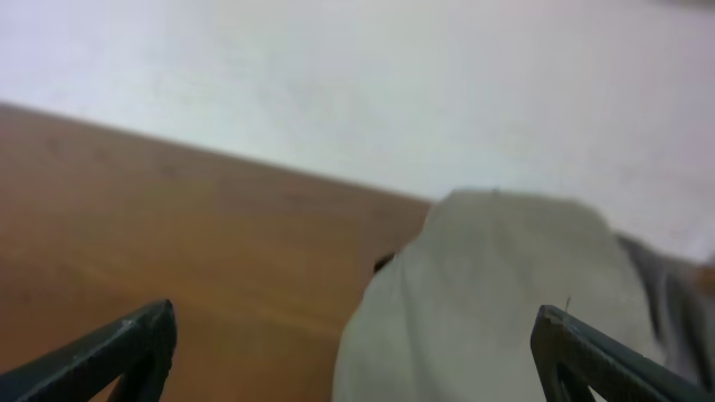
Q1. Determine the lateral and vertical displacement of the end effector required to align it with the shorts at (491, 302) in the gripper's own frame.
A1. 130 millimeters to the right and 162 millimeters down

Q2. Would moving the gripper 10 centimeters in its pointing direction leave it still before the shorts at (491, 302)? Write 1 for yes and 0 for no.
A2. 1

